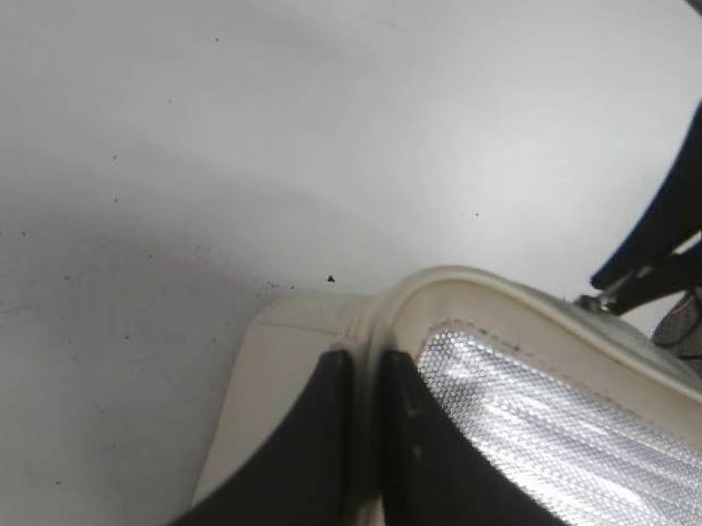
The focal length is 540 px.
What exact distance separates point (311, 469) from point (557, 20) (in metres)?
0.336

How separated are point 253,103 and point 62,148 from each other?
3.47 inches

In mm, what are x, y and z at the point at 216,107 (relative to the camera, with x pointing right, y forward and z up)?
(-65, 264, 76)

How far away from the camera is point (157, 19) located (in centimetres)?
25.9

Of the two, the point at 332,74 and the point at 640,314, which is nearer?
the point at 332,74

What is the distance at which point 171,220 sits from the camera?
0.830ft

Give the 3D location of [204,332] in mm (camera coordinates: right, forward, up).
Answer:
(-67, 253, -32)

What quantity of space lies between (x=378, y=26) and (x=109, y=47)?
0.447 ft

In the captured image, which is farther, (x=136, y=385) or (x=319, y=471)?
(x=136, y=385)

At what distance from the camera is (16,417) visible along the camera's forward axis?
228 millimetres

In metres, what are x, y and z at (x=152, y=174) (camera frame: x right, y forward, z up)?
(-0.091, 0.252, 0.041)

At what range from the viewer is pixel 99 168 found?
0.807 feet

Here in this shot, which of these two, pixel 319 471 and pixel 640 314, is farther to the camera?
pixel 640 314

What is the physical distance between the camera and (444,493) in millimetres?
70

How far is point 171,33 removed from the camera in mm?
261

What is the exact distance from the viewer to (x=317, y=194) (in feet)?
0.903

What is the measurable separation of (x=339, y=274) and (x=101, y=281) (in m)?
0.109

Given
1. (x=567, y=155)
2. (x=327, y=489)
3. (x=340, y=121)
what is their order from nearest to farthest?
(x=327, y=489), (x=340, y=121), (x=567, y=155)

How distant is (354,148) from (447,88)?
6.7 centimetres

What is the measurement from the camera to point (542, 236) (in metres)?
0.313

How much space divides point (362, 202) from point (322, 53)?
0.081m

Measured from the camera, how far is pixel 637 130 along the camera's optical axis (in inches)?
13.43

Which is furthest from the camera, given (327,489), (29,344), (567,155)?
(567,155)
